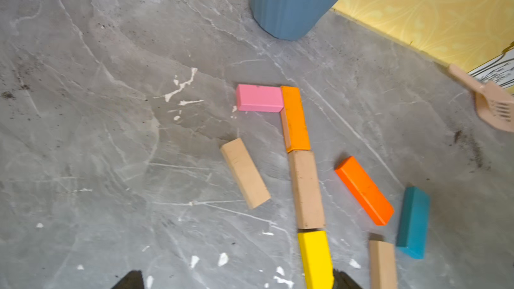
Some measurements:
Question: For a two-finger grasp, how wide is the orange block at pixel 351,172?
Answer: About 3 centimetres, judging by the image.

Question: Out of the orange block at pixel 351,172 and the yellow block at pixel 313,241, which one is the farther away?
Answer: The orange block is the more distant one.

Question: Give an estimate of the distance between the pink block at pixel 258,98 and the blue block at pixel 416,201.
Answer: I get 26 centimetres.

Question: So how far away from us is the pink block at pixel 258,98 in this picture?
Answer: 27 centimetres from the camera.

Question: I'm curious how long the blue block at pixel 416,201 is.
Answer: Around 9 centimetres, longest side.

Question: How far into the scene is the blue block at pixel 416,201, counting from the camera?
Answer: The camera is 30 centimetres from the blue block at pixel 416,201.

